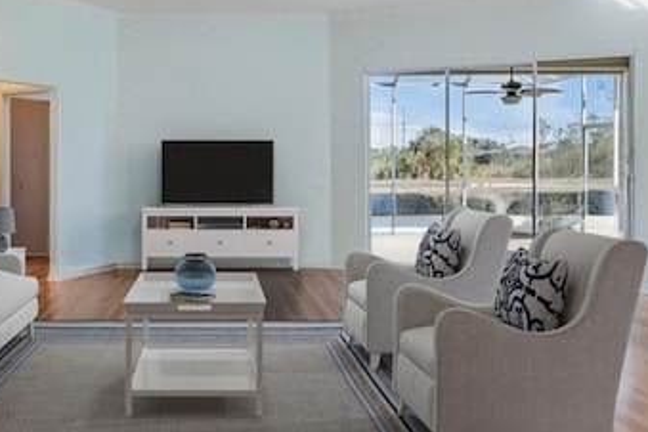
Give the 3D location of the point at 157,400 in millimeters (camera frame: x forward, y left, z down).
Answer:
(3621, 840, 926)

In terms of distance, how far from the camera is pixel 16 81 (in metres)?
6.37

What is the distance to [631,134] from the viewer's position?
711 centimetres

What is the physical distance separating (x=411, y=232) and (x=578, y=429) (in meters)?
5.27

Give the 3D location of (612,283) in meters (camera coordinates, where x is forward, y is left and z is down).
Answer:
(2.96, -1.07, 0.25)

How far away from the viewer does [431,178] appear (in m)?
8.07

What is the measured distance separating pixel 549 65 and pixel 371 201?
7.34 ft

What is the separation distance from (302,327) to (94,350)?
154cm

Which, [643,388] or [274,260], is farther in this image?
[274,260]

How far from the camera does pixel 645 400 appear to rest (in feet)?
13.2

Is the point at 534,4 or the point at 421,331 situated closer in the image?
the point at 421,331

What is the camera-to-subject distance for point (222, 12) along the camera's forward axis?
766 centimetres

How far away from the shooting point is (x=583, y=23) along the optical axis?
7.13 meters

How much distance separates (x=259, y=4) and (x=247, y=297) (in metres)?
4.47

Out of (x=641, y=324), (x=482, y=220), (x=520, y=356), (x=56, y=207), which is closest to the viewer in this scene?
(x=520, y=356)

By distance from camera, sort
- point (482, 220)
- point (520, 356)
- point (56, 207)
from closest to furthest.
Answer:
point (520, 356)
point (482, 220)
point (56, 207)

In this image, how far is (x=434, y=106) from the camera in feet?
26.2

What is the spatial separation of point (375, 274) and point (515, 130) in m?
4.22

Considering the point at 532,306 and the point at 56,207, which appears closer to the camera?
the point at 532,306

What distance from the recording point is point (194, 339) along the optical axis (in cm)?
477

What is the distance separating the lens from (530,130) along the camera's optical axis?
309 inches

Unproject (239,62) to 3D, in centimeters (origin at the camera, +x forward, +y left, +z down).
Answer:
(784, 93, -170)

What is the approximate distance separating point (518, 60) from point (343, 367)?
14.0 ft
